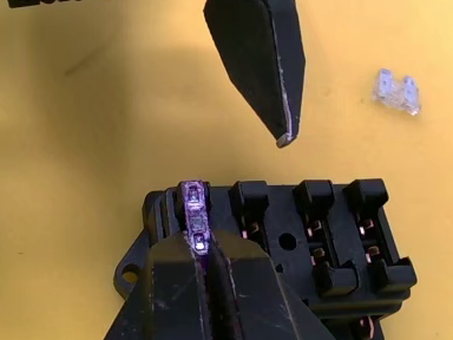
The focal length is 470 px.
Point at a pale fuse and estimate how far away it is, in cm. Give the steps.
Location: (398, 92)
Opposite edges: (375, 83), (419, 98)
Apparent span = √((419 − 375)² + (98 − 83)²) = 46 px
Physical span ≈ 1.9 cm
Depth = focal length × physical span / apparent span = 470 × 1.9 / 46 = 19.4 cm
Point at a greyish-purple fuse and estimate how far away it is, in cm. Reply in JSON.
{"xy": [192, 206], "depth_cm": 10.7}
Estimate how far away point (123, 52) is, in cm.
17.6
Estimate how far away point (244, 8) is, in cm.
13.0
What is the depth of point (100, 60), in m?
0.17
